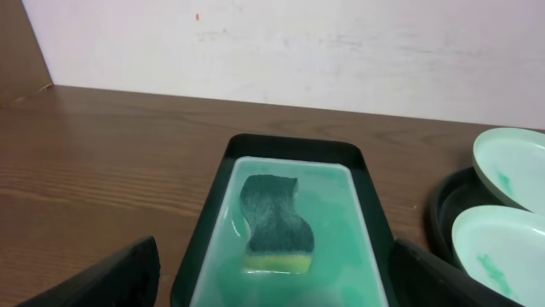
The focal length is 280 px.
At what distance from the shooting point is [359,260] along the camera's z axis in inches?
11.05

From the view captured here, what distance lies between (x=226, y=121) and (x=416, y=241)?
0.37 metres

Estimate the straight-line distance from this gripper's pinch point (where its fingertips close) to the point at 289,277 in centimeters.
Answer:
18.6

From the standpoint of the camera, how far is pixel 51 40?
0.57 meters

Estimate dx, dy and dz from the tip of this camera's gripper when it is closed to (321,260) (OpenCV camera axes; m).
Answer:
(0.048, 0.074, 0.184)

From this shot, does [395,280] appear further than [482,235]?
No

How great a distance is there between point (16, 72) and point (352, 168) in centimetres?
66.9

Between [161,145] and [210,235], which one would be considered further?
[161,145]

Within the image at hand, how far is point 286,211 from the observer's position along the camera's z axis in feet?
1.08

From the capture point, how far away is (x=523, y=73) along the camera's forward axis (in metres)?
0.54

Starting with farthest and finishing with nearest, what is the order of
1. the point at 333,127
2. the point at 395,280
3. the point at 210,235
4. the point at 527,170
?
the point at 333,127, the point at 527,170, the point at 210,235, the point at 395,280

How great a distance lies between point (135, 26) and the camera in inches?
21.39

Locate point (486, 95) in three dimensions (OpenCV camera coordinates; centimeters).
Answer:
(43.7, -12.0, 56.4)

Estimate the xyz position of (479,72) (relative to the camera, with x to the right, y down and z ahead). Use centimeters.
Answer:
(40.4, -16.1, 53.9)

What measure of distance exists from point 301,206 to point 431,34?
420mm

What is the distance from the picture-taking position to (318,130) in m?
0.52

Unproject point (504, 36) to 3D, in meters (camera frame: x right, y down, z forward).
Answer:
(0.422, -0.216, 0.502)

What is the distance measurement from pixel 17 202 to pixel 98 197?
87 mm

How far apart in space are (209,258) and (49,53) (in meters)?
0.61

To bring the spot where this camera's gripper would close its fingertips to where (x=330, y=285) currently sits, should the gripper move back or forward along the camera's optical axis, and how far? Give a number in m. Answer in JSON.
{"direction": "forward", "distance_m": 0.162}

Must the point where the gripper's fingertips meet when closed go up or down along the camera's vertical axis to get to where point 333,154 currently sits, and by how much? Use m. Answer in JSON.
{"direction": "up", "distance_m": 0.033}

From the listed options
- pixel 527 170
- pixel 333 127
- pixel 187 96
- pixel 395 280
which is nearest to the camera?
pixel 395 280

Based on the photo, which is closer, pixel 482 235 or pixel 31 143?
pixel 482 235

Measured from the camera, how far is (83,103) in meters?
0.56

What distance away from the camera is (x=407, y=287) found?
0.275ft

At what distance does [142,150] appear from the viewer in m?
0.43

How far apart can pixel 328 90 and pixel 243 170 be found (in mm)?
291
